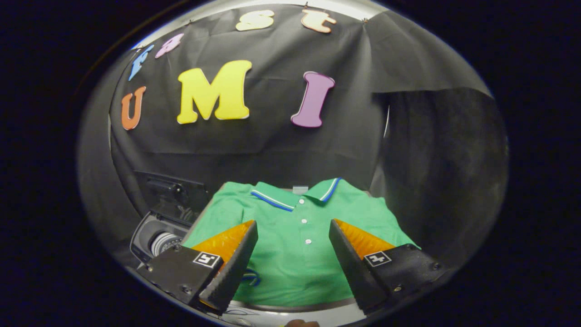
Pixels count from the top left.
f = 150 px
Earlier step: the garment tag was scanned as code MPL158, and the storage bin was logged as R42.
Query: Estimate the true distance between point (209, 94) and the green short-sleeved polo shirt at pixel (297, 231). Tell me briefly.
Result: Estimated: 65.3 cm.
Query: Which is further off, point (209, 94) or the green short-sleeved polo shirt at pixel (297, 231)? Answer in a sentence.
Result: I'd go with point (209, 94).
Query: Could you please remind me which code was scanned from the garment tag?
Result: MPL158
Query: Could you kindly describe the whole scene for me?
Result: A green polo shirt with blue and white stripes on its collar lies in front of a gripper with orange and black fingers. Behind it hangs a black fabric backdrop decorated with colorful letters, including a yellow M and a purple I. The view is round with dark edges, as if taken through a wide-angle lens.
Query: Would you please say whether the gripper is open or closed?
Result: It is open.
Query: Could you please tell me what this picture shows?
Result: A two-fingered gripper is positioned over a green polo shirt, with black fabric and colorful letters behind it.
